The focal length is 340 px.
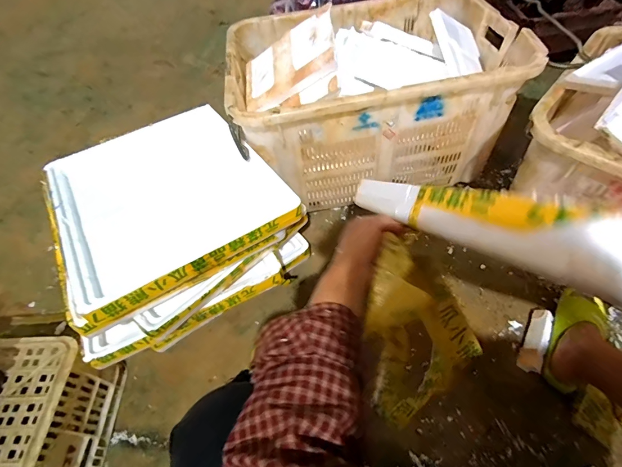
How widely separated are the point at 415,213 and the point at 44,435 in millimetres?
677

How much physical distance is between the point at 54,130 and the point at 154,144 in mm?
839

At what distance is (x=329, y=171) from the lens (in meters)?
0.848

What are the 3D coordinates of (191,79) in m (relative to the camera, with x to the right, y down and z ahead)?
(-0.497, -0.642, 1.430)

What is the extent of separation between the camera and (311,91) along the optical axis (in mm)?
782

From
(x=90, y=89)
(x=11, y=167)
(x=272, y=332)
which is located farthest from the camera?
(x=90, y=89)

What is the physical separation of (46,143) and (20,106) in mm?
331

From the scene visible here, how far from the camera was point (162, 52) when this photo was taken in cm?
162.8

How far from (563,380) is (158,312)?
2.583ft

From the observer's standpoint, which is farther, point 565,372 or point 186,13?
point 186,13

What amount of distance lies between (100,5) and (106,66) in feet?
2.484

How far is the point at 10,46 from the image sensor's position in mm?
1877

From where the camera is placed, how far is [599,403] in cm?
64.8

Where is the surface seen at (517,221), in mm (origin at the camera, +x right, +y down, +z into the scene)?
(146, -9, 243)

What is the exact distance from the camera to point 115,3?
6.530 feet

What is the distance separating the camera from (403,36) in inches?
35.28

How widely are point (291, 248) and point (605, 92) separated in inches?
26.59

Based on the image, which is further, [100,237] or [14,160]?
[14,160]

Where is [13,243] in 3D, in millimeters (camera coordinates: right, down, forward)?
(-890, 29, 1027)

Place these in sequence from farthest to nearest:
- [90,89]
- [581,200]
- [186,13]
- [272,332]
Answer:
[186,13]
[90,89]
[581,200]
[272,332]

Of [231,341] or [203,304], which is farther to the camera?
[231,341]

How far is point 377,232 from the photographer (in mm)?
404

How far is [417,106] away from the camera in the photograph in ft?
2.379
